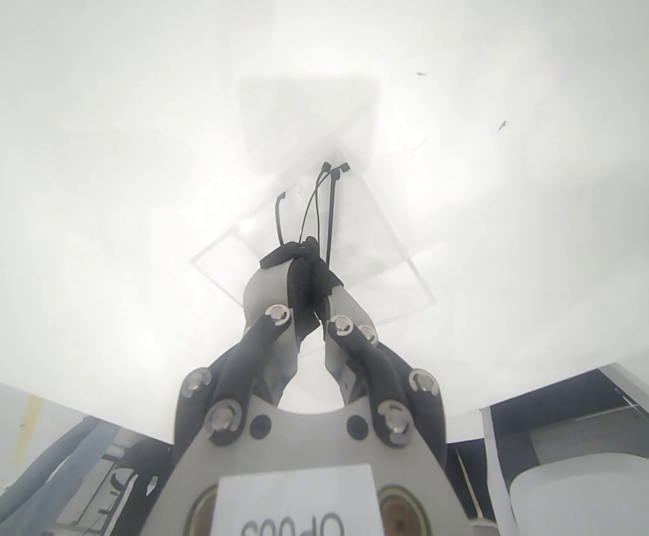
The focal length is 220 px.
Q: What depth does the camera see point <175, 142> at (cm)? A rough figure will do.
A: 13
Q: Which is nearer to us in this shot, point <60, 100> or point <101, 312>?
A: point <60, 100>
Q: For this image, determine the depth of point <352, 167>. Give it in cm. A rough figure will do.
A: 13
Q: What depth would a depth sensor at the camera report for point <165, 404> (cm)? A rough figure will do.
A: 30
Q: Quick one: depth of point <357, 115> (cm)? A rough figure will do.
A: 11
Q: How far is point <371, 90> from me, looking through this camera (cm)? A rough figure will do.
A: 11
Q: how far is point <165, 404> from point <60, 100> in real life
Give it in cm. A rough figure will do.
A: 33
